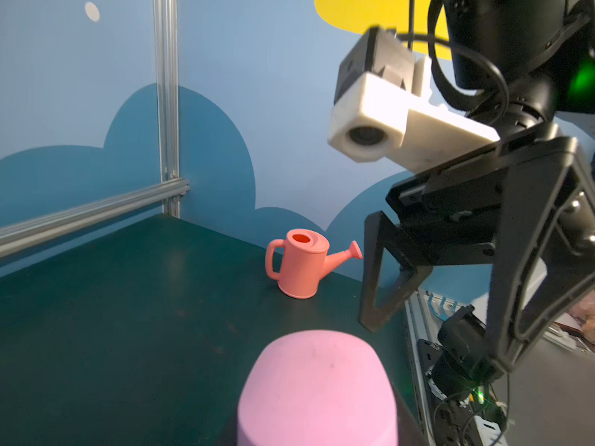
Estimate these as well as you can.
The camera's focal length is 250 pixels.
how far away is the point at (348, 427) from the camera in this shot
6.0 cm

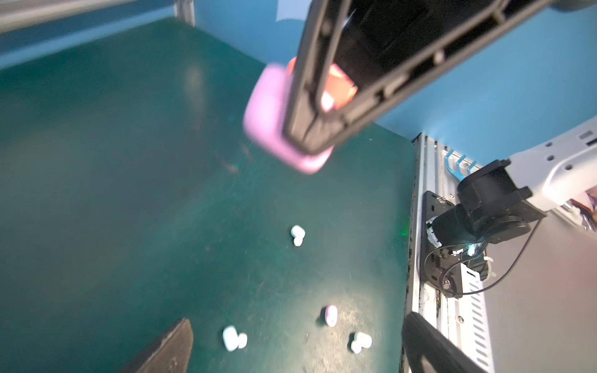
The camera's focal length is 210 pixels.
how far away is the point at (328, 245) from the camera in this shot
31.7 cm

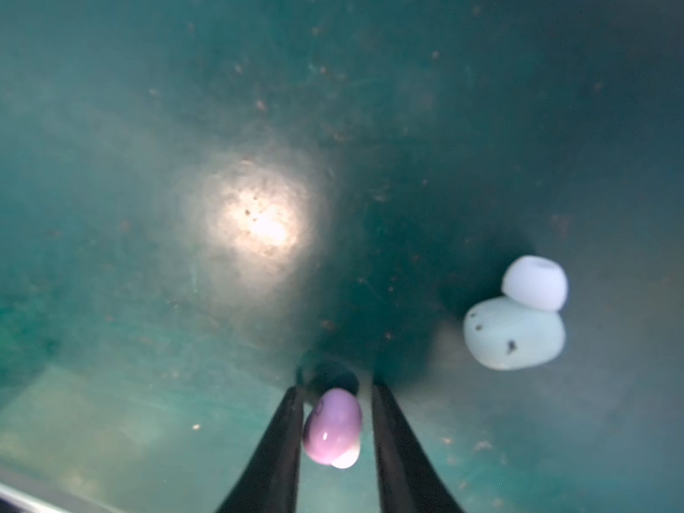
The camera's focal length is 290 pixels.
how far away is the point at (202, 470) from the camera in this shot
12.4 cm

